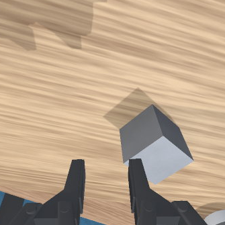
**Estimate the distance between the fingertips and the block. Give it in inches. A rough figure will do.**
Approximately 3 inches.

